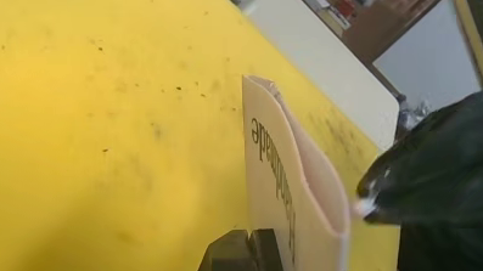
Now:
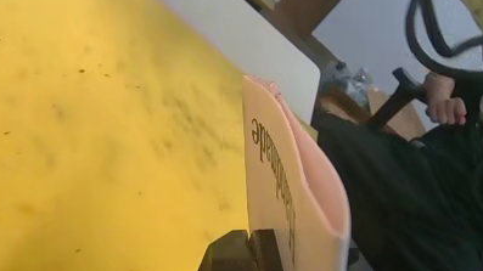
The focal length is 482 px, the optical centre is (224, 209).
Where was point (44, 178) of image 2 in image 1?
[141, 202]
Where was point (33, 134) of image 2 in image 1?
[131, 153]
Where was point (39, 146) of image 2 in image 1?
[136, 166]
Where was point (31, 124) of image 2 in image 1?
[129, 142]
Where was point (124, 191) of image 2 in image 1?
[219, 223]
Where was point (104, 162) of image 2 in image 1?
[199, 189]
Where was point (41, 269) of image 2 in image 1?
out of view
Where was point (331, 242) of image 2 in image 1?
on the gripper
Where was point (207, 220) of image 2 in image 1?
hidden
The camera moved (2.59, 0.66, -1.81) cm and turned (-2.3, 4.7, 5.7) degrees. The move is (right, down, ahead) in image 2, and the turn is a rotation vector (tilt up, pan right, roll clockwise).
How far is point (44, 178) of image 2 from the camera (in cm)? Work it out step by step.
Same point in image 1: (141, 202)
Lens distortion: small
Corrected for the turn = (141, 202) rotated by (2.3, -4.7, -5.7) degrees = (98, 193)
Parallax in x = 98 - 44 = 54 px
Pixels from centre = 98 - 224 = -126 px
Depth = (focal length · move right - pixels from centre · move ahead) / parallax = (482 · 2.59 - (-126) · (-1.81)) / 54 = (1248.38 - 228.06) / 54 = 1020.32 / 54 = 18.9 cm
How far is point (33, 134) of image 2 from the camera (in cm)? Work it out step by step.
Same point in image 1: (131, 153)
Lens distortion: small
Corrected for the turn = (131, 153) rotated by (2.3, -4.7, -5.7) degrees = (82, 144)
Parallax in x = 82 - 33 = 49 px
Pixels from centre = 82 - 224 = -142 px
Depth = (focal length · move right - pixels from centre · move ahead) / parallax = (482 · 2.59 - (-142) · (-1.81)) / 49 = (1248.38 - 257.02) / 49 = 991.36 / 49 = 20.2 cm
